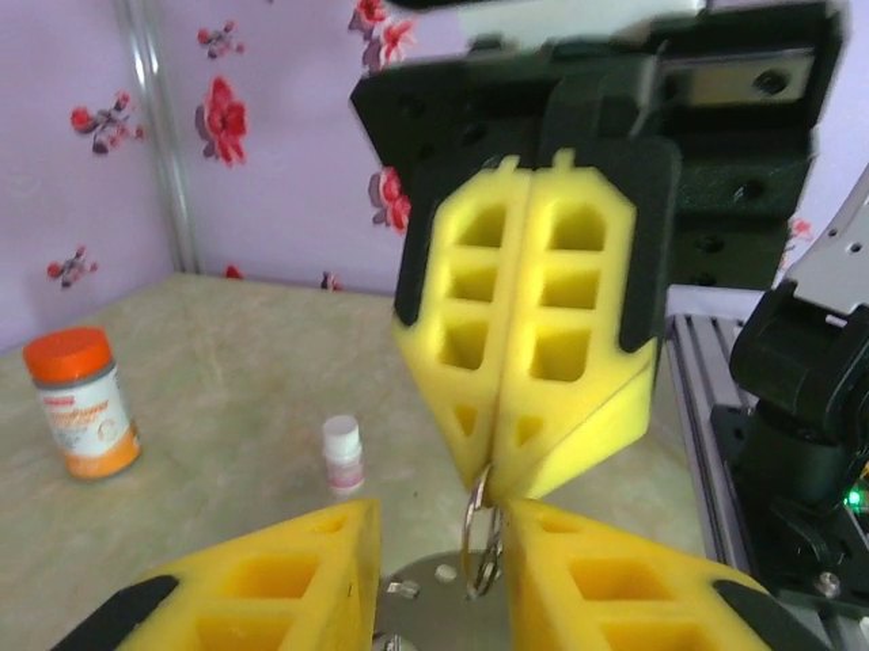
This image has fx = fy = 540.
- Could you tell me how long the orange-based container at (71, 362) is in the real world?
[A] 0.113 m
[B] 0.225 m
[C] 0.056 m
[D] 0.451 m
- [A] 0.113 m
